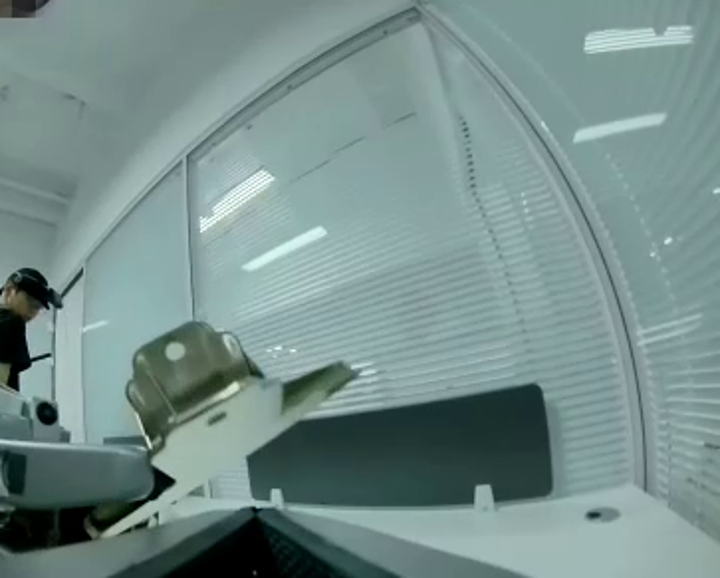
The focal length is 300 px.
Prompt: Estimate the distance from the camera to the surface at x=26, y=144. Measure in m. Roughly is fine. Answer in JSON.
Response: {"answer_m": 1.6}

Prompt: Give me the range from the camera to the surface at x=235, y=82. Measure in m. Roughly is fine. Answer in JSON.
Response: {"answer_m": 1.4}

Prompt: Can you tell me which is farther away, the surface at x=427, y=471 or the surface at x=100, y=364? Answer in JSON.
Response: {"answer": "surface at x=100, y=364"}

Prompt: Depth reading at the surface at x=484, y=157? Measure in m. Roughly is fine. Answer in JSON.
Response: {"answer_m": 0.9}

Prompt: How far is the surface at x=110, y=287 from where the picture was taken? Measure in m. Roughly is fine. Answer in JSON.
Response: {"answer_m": 1.4}

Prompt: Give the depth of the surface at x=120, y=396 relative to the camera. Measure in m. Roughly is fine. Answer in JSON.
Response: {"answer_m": 1.1}

